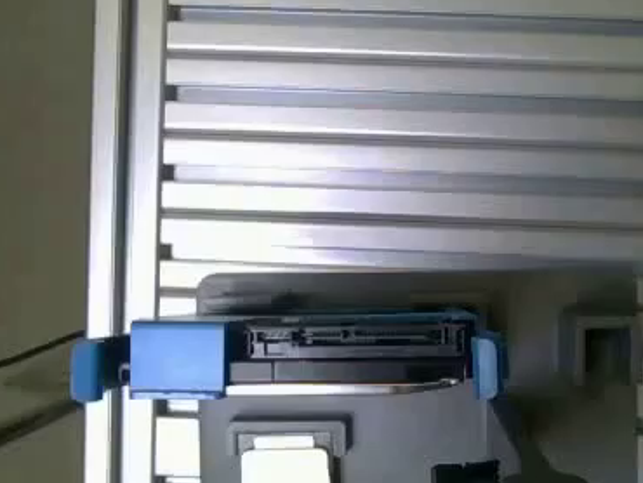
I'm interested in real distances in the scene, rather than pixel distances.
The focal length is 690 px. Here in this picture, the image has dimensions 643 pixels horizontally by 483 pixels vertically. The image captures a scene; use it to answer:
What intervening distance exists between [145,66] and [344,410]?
20.1cm

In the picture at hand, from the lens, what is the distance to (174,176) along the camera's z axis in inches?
14.30

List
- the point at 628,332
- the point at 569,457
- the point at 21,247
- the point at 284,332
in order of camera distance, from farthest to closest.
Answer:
the point at 21,247 → the point at 569,457 → the point at 628,332 → the point at 284,332

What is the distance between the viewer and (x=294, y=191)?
35.2cm

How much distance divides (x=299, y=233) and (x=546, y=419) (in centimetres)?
15.3

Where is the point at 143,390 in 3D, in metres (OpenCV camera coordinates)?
(-0.048, 0.041, 0.192)

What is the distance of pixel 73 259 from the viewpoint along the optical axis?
122.3 centimetres

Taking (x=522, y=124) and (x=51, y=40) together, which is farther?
(x=51, y=40)

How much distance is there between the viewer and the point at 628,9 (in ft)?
1.093

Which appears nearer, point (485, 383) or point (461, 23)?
point (485, 383)

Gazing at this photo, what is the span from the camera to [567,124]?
0.335m

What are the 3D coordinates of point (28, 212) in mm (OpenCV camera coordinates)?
(-493, -47, 1241)

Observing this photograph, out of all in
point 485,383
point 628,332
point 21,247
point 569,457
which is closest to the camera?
point 485,383

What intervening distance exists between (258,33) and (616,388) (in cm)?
25.2

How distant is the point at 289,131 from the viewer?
1.165ft

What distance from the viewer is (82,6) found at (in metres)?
1.251

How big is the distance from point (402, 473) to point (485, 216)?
0.438ft

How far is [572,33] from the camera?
13.25 inches

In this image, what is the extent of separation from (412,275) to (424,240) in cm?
1.8

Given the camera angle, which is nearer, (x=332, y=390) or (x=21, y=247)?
(x=332, y=390)

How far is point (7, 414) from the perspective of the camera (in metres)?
1.223

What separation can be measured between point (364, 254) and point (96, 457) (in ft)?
0.560

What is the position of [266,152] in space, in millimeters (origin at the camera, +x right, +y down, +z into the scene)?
(-27, -45, 355)
